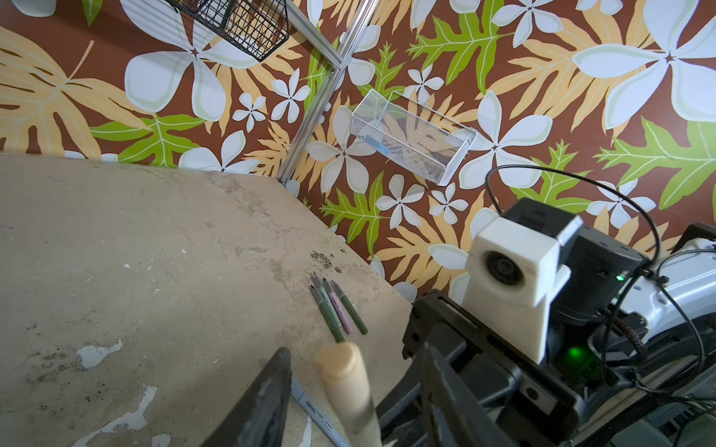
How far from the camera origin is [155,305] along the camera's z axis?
292 mm

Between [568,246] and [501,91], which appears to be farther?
[501,91]

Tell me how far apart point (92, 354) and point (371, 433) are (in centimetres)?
28.5

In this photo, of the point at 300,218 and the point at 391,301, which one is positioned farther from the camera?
the point at 300,218

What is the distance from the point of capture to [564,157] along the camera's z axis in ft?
1.825

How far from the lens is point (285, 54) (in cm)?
62.0

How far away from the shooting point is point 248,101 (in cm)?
61.8

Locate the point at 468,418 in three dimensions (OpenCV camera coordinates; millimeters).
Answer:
(28, 46, 62)

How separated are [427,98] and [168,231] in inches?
25.35

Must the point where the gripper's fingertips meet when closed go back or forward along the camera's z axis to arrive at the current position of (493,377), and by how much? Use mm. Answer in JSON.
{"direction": "forward", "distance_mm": 39}

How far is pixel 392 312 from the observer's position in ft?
1.892

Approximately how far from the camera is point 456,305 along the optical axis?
0.178m

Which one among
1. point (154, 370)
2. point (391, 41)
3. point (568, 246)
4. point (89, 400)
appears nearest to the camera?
point (568, 246)

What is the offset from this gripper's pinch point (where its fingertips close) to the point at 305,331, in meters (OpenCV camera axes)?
(-0.078, 0.110, 0.295)

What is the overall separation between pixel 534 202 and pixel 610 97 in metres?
0.623

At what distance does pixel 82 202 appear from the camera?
0.344 meters

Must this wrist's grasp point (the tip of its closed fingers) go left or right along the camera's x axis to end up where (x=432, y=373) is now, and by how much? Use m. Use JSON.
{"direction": "right", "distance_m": 0.026}

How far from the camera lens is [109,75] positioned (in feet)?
1.313

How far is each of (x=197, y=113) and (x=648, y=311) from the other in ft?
2.475

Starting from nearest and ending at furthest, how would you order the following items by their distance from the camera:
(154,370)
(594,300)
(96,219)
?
(594,300) < (154,370) < (96,219)

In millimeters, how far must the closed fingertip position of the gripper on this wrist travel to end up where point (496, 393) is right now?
86

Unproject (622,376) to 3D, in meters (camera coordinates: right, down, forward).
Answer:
(0.229, 0.126, 0.216)

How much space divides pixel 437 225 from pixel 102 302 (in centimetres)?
65.2

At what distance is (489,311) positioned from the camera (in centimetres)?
15.4

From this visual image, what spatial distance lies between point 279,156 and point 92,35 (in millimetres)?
484

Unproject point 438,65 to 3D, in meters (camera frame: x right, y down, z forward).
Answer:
(0.214, -0.377, 0.651)

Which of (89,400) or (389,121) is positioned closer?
(89,400)
